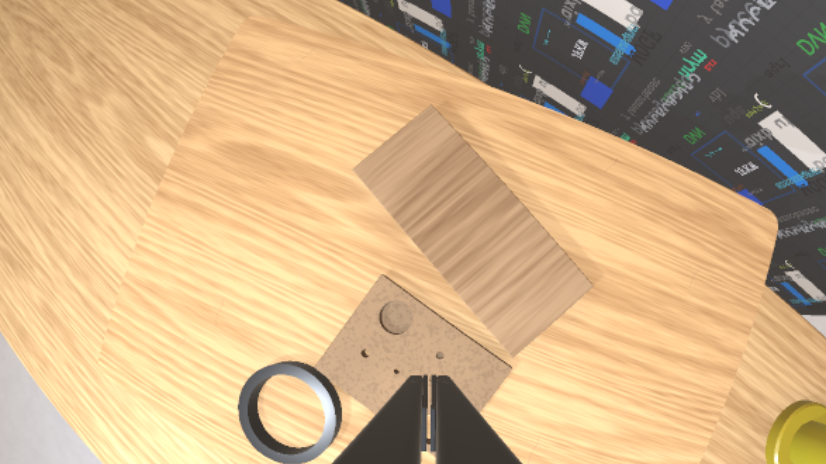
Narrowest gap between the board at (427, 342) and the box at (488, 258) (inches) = 0.3
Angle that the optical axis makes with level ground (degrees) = 80
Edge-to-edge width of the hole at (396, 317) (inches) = 1.2
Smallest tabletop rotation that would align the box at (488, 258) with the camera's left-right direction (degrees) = 50
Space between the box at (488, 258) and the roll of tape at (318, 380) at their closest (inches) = 5.6
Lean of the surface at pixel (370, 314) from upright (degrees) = 90
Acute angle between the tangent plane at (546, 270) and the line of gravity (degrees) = 90
